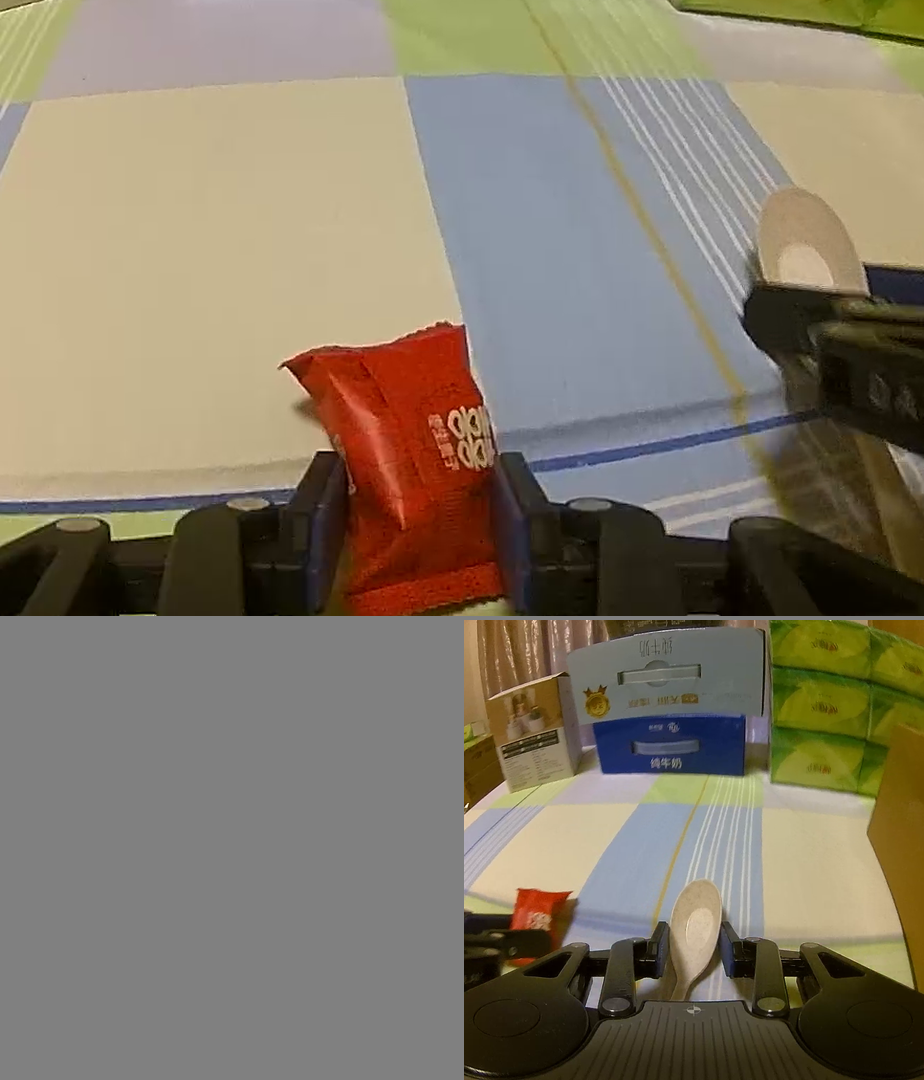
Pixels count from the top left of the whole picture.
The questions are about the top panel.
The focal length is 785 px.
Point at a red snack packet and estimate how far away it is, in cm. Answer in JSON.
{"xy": [415, 474], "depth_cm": 14.9}
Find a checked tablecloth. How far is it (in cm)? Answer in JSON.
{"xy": [179, 243], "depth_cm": 22.3}
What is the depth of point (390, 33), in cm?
32.6
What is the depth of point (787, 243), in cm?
23.0
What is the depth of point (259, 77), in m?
0.292
